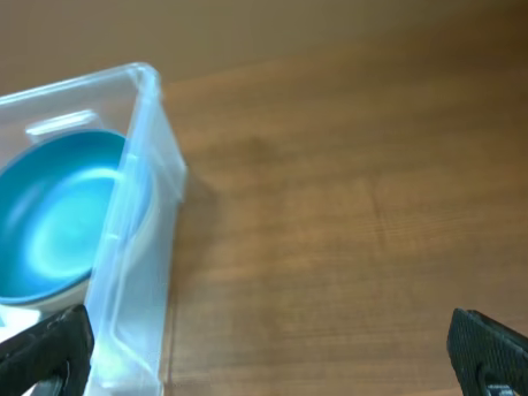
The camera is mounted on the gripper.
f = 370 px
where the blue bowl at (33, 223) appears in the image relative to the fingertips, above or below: Above
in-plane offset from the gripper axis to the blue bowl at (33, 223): Left: 28.3 cm, down: 14.2 cm
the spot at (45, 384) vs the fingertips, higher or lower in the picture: Lower
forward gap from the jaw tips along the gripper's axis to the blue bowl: 29.4 cm
